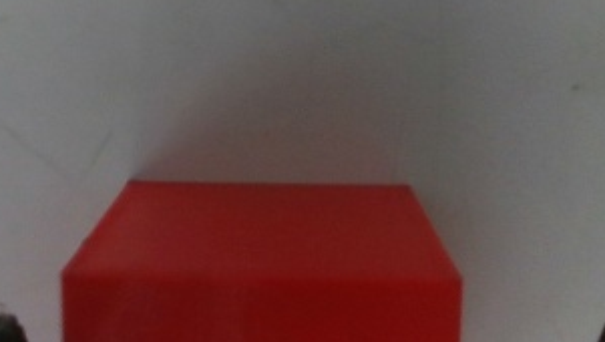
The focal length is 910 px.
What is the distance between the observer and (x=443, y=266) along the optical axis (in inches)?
4.62

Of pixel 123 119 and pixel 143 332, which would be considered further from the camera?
pixel 123 119

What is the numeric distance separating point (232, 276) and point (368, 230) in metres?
0.03

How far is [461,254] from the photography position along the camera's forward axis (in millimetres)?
159

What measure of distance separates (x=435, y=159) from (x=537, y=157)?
17 millimetres

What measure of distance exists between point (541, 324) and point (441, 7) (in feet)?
0.19

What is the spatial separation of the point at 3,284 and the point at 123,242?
0.05 metres

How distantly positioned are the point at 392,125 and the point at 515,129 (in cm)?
2.1

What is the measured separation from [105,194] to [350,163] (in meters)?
0.04

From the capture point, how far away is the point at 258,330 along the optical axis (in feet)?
0.35

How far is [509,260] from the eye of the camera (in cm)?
16.0

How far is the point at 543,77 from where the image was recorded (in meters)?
0.15

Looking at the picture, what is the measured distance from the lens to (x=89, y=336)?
0.11 meters

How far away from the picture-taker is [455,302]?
111 millimetres

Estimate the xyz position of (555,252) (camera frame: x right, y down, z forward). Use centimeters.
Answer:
(4.3, 1.4, 16.0)

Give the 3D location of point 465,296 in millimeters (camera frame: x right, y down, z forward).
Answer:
(28, 22, 161)

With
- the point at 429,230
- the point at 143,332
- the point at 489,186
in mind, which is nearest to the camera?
the point at 143,332

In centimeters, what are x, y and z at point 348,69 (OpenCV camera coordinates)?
(0.8, -1.7, 15.3)

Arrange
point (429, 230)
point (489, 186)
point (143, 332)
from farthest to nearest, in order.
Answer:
1. point (489, 186)
2. point (429, 230)
3. point (143, 332)

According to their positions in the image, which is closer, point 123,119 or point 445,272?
point 445,272

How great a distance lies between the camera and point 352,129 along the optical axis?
0.507ft

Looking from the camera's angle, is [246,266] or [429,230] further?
[429,230]

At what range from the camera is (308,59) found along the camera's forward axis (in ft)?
0.50
